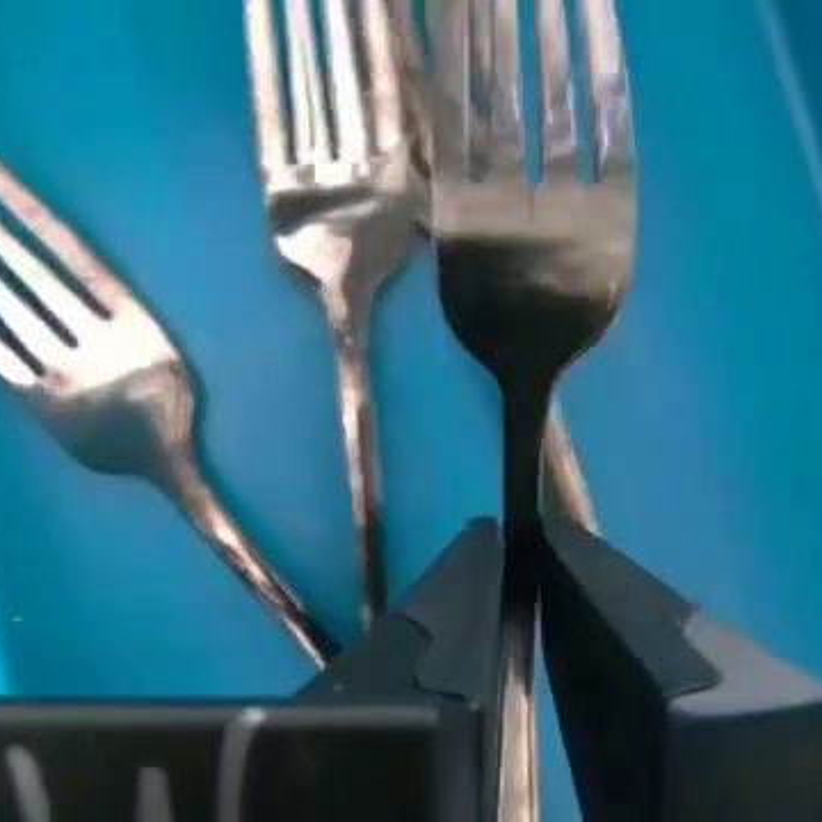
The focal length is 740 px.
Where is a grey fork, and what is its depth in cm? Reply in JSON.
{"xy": [99, 377], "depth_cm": 12.6}
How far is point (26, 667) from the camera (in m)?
0.12
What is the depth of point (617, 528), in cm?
13.1
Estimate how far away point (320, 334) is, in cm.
13.1
